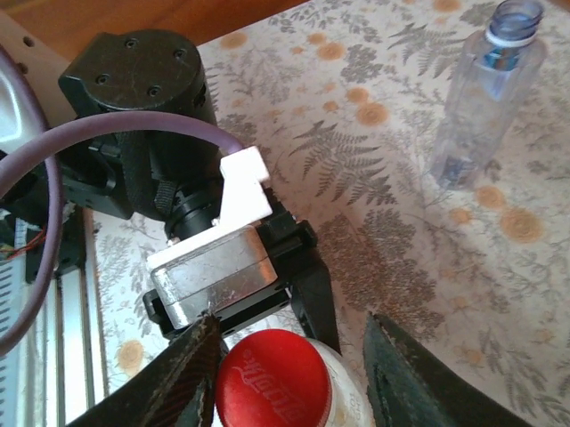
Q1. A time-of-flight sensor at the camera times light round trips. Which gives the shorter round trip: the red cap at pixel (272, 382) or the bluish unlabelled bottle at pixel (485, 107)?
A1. the red cap

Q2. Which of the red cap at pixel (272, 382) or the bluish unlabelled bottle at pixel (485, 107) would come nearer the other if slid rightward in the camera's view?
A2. the red cap

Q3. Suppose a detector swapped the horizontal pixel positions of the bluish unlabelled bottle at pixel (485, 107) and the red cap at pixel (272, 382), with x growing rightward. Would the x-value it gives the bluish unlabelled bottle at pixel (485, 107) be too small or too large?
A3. too small

